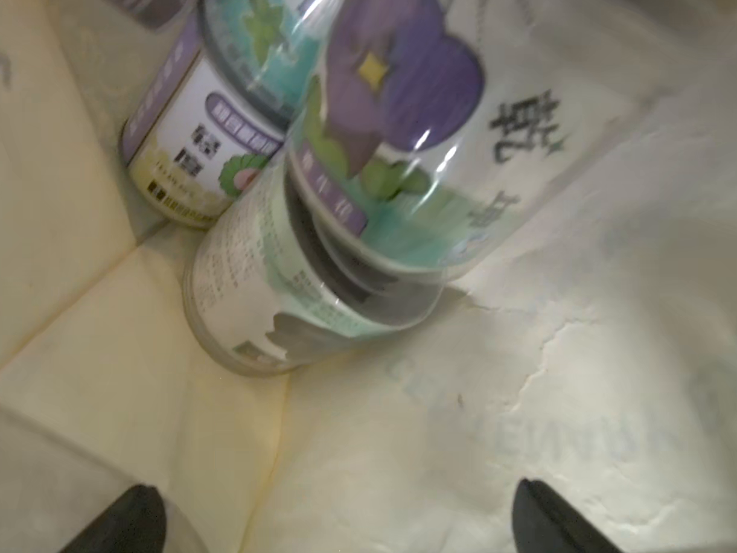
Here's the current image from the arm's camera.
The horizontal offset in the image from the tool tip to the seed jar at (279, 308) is 0.022 m left.
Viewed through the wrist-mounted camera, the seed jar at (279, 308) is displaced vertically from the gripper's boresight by 0.010 m up.
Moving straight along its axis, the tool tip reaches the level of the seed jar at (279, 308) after 0.064 m.
